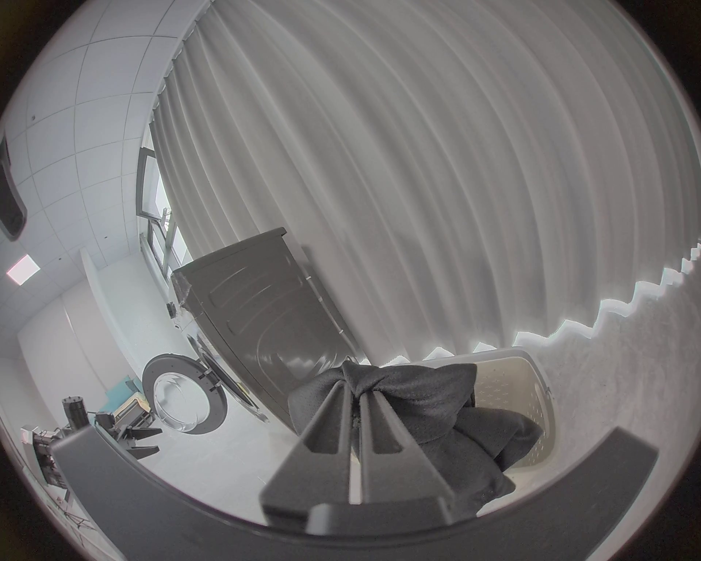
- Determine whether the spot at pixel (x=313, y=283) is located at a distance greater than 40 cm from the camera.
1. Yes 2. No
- 1
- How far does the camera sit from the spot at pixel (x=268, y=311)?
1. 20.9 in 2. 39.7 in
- 1
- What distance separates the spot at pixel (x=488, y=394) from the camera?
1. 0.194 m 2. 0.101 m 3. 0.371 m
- 3
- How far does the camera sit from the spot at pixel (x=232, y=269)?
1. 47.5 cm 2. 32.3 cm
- 1
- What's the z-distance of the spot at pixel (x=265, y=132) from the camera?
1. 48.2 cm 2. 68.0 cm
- 2
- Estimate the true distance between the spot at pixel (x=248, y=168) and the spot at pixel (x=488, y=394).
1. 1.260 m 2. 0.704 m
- 1
